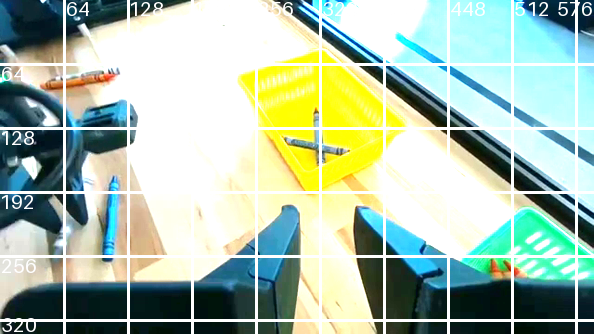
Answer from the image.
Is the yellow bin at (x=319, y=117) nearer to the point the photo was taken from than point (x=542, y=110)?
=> yes
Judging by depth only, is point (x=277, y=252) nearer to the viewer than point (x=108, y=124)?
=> yes
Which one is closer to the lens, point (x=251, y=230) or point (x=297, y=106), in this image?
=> It looks like point (x=251, y=230) is nearer.
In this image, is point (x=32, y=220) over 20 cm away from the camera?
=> yes
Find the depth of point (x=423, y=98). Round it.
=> Around 36 cm.
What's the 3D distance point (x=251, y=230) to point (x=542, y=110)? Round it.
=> About 197 cm, straight-line.
